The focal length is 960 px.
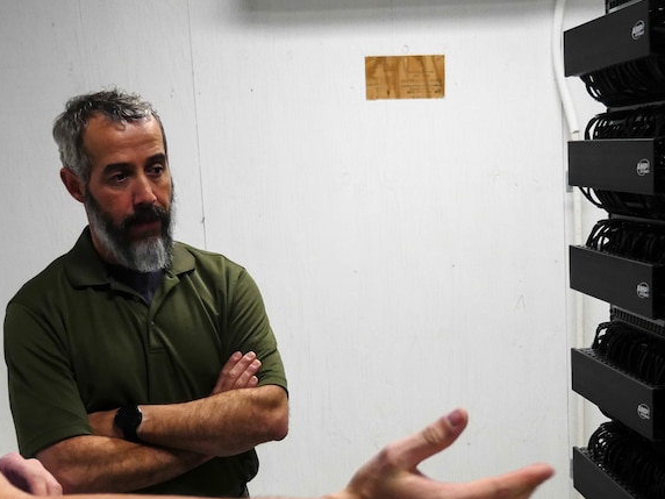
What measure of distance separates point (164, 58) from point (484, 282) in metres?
1.53

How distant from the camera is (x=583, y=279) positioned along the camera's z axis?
188 centimetres

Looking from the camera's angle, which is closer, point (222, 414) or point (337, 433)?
point (222, 414)

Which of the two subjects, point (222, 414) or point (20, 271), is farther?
point (20, 271)

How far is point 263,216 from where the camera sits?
378 cm

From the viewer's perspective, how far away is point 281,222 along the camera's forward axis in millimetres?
3787

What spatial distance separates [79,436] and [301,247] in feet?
6.68

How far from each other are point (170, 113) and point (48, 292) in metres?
1.81

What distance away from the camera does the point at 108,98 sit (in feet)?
6.87

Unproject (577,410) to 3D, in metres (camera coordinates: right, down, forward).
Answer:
(0.99, 0.65, 3.93)

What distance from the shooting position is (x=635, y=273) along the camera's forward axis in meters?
1.64

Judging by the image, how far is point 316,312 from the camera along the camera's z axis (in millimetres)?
3829

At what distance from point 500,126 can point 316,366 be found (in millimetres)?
1192

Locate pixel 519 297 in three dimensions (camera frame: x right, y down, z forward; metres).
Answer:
(0.75, 0.19, 3.92)

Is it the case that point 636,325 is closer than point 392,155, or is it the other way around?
point 636,325

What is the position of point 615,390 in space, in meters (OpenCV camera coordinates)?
(0.51, 0.25, 1.74)

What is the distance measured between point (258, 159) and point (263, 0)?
1.96 feet

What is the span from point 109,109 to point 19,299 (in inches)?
17.8

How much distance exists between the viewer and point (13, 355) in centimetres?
192

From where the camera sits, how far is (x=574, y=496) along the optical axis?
3.94 meters

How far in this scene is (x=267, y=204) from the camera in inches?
149
